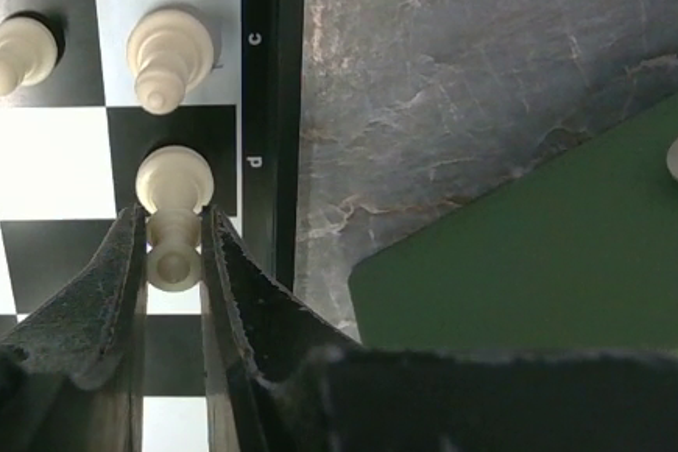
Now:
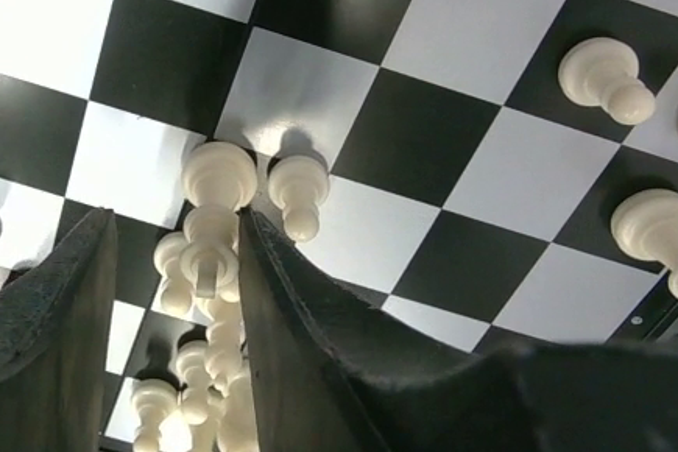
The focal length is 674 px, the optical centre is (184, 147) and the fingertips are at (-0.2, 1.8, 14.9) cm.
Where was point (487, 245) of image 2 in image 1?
[62, 239]
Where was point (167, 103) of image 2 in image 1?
out of view
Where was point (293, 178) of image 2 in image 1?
out of view
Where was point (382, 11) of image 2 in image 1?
out of view
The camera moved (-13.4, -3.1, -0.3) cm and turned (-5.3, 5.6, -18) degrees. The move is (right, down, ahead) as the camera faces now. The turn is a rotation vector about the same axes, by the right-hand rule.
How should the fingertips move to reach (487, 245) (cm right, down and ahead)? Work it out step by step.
Same point in image 1: (62, 239)
Lens distortion: small
With the camera's turn undone = (62, 239) rotated by (5.3, -5.6, 18) degrees = (-19, 125)
Parallax in x = -19 - 487 = -506 px
Pixels from centre = -19 - 184 = -203 px
Depth = (focal length * move right - pixels from centre * move ahead) / parallax = (674 * (-13.4) - (-203) * (-0.3)) / (-506) = (-9031.6 - 60.9) / (-506) = -9092.5 / (-506) = 18.0 cm
Right of the camera = (x - centre x) * depth / focal length = (487 - 184) * 18.0 / 674 = 8.1 cm
Down from the camera = (y - centre y) * depth / focal length = (245 - 147) * 18.0 / 674 = 2.6 cm
Offset = (right, down, depth) - fingertips = (8.1, 2.6, 18.0) - (-0.2, 1.8, 14.9) = (8.3, 0.8, 3.1) cm
Would closing now pinch that exact spot? no
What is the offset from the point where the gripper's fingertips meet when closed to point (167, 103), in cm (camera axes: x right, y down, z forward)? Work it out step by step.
Same point in image 1: out of view, so can't triangulate
Depth ~ 16.9 cm
Right of the camera = (x - centre x) * depth / focal length = (167 - 184) * 16.9 / 674 = -0.4 cm
Down from the camera = (y - centre y) * depth / focal length = (103 - 147) * 16.9 / 674 = -1.1 cm
Offset = (right, down, depth) - fingertips = (-0.4, -1.1, 16.9) - (-0.2, 1.8, 14.9) = (-0.2, -2.9, 2.0) cm
Would closing now pinch that exact spot? no
